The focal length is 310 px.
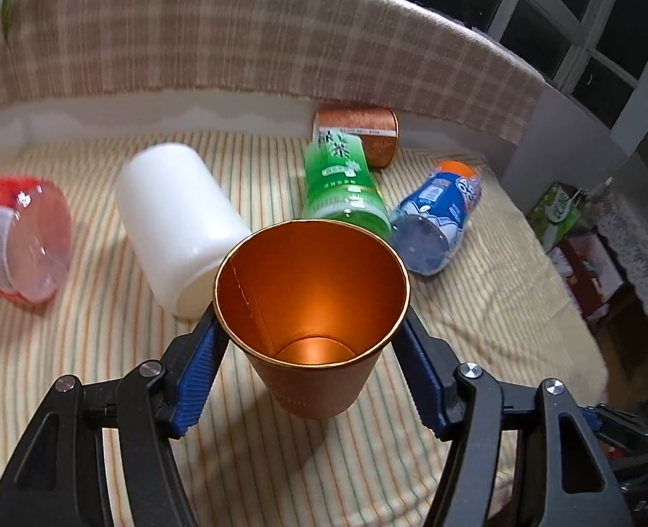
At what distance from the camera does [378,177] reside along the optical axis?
1.128ft

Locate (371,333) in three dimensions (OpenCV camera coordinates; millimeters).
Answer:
(22, 33, 142)

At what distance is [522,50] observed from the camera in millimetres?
1041

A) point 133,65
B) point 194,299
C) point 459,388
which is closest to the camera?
point 459,388

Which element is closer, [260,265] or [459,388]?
[459,388]

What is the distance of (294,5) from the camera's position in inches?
8.12

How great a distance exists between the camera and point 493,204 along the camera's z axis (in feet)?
1.259

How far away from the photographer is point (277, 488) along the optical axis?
14.4 centimetres

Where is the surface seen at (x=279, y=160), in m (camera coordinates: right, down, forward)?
(-0.047, -0.110, 0.313)

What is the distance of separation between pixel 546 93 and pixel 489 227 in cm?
29.1

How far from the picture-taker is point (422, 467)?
0.560 feet

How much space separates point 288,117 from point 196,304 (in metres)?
0.243

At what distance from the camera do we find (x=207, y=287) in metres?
0.162

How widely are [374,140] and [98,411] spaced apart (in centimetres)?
31.9

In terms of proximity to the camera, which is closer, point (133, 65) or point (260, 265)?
point (260, 265)

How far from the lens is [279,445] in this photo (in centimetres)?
16.1

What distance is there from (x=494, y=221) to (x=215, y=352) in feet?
1.253
